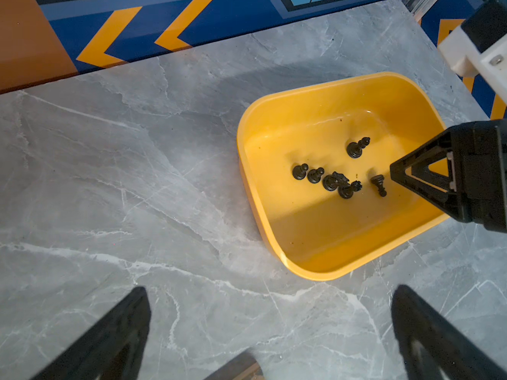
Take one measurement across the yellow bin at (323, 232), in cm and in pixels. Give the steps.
Real size ≈ 16.9 cm
Edge pixels: (328, 82), (367, 261)
Apparent size = √((367 - 328)² + (261 - 82)²) = 183 px
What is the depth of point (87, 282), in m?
0.218
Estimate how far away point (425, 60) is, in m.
0.444
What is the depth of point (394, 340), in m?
0.267
